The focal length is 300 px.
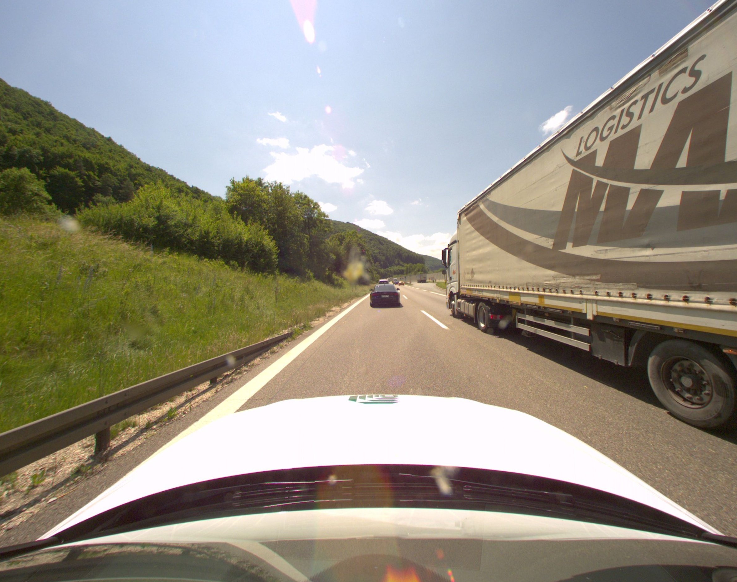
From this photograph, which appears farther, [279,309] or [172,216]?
[172,216]

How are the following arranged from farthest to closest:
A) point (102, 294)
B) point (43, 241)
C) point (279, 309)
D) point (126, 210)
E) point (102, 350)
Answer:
point (126, 210)
point (279, 309)
point (43, 241)
point (102, 294)
point (102, 350)

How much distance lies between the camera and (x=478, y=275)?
9.07 metres

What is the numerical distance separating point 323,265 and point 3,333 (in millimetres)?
40185

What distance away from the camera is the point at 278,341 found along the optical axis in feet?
26.4

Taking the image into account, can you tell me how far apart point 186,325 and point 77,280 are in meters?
2.85

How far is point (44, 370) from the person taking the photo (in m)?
4.97

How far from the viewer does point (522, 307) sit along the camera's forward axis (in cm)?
656

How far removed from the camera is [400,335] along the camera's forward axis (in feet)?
28.9

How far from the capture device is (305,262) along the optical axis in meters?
38.4

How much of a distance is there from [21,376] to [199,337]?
12.5 feet

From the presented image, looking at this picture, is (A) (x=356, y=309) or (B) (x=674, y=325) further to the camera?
(A) (x=356, y=309)

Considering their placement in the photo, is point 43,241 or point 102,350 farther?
point 43,241

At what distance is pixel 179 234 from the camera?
22.0m

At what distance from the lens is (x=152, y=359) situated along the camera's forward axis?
5726mm

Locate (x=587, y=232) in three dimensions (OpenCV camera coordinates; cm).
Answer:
(323, -85, 444)

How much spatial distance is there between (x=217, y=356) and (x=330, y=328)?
4.55m

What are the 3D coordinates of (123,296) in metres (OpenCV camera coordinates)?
(-6.97, 0.15, 8.71)

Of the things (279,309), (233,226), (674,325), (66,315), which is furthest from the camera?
(233,226)

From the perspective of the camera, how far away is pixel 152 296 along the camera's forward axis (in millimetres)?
9848

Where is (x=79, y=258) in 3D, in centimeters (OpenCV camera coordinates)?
(-926, -103, 976)

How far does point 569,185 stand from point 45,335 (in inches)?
390

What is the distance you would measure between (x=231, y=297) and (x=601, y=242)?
45.4 feet
